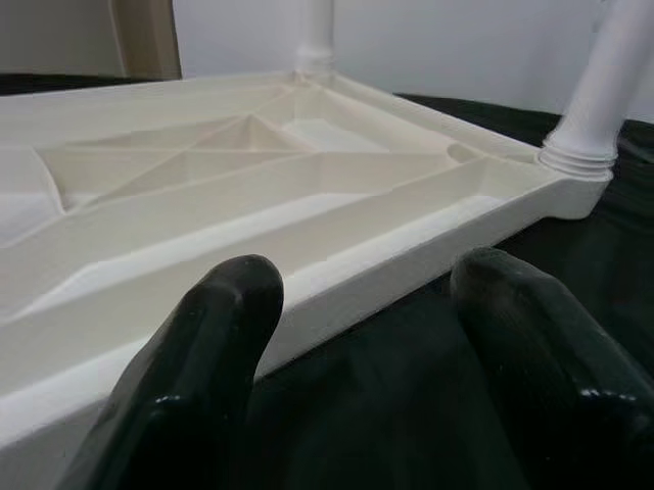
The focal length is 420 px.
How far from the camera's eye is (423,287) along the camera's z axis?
0.675 feet

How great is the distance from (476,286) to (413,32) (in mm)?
474

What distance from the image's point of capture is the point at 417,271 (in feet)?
0.636

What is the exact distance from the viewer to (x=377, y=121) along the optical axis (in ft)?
1.204

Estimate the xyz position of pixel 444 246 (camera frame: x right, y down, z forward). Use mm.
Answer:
(54, 1, 199)

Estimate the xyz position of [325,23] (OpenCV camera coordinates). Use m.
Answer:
(-0.006, -0.244, 0.458)

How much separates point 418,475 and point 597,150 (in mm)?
237

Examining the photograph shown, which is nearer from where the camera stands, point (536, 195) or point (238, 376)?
point (238, 376)

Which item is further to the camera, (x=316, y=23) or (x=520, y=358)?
(x=316, y=23)

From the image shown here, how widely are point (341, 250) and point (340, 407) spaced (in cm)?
7.9

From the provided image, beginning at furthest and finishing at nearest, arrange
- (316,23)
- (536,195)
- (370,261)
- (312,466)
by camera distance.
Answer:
(316,23) > (536,195) > (370,261) > (312,466)

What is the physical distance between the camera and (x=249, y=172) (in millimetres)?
224

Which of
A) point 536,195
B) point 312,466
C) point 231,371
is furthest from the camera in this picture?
point 536,195

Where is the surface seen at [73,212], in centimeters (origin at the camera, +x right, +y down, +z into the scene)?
(-10.8, -1.3, 17.4)

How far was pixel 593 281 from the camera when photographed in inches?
9.66

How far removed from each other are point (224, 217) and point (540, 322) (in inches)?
7.11

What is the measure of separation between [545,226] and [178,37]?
1.493 ft

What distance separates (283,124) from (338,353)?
0.910 ft

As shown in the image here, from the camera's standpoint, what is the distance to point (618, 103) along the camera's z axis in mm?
260

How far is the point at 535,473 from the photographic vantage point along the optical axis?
0.067m

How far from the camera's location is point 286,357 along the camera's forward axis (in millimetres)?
162

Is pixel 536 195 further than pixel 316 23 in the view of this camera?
No

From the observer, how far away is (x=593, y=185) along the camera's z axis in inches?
10.76
